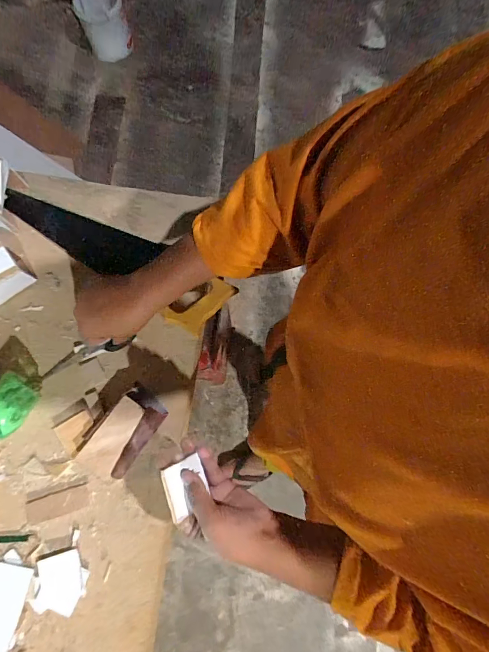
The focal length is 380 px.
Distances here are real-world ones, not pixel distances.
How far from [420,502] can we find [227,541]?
0.197 metres

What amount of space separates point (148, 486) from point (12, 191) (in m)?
0.511

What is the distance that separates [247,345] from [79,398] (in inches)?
36.48

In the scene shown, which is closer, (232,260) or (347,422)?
(347,422)

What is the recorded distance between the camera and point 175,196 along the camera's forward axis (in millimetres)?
613

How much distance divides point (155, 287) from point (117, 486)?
27.8 cm

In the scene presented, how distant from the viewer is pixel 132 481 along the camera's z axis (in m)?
0.509

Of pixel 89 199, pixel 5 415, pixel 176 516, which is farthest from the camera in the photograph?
pixel 89 199

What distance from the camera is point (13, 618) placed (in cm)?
47.4

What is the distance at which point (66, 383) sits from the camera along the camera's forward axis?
541 millimetres

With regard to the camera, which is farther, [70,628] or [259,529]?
[70,628]

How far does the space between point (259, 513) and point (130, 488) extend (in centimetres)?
20.3

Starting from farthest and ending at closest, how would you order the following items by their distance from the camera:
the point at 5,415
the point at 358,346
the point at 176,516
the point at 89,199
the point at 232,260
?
the point at 89,199 > the point at 5,415 > the point at 232,260 > the point at 176,516 > the point at 358,346

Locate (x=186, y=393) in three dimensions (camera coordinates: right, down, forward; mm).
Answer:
(-85, 98, 547)

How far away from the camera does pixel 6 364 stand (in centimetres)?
55.0

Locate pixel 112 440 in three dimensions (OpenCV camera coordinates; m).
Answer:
(-0.177, 0.154, 0.503)

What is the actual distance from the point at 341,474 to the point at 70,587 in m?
0.396

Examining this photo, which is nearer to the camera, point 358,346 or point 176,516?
point 358,346

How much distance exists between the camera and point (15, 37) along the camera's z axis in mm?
1185

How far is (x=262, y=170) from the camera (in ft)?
1.366

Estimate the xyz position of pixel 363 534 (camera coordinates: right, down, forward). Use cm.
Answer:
(10.0, 17.5, 31.6)

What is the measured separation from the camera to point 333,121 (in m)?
0.351

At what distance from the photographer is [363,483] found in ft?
0.979
